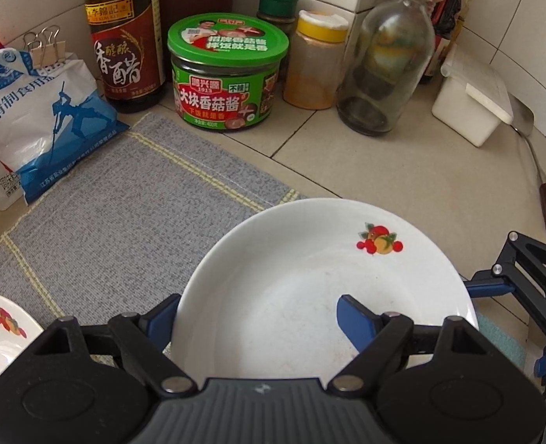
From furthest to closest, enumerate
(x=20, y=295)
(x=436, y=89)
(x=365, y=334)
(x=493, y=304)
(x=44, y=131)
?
(x=436, y=89) → (x=493, y=304) → (x=44, y=131) → (x=20, y=295) → (x=365, y=334)

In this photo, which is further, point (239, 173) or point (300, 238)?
point (239, 173)

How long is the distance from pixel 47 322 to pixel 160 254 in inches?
3.69

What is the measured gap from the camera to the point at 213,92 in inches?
8.37

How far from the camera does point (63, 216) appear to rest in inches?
7.11

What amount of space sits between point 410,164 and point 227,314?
229mm

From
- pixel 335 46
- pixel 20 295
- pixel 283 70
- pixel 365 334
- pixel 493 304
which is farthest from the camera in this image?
pixel 283 70

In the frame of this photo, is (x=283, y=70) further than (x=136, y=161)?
Yes

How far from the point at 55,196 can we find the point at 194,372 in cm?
18.1

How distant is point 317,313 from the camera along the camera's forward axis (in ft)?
0.538

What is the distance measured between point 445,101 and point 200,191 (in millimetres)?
322

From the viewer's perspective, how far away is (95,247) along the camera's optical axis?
0.173 meters

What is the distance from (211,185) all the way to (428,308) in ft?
0.573

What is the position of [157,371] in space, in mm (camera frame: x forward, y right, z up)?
(62, -29, -37)

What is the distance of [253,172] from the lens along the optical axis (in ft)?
0.741

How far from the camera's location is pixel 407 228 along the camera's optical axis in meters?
0.169

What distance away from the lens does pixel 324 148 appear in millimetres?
258

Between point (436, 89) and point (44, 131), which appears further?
point (436, 89)

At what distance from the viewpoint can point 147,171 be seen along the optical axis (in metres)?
0.214

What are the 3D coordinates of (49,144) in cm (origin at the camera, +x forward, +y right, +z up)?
(17.1, -17.2, 6.2)

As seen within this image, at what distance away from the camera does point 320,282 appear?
0.566 ft

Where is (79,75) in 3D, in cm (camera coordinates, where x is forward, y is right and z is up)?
(18.8, -16.6, 12.9)

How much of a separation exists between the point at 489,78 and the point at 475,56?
12.3 centimetres
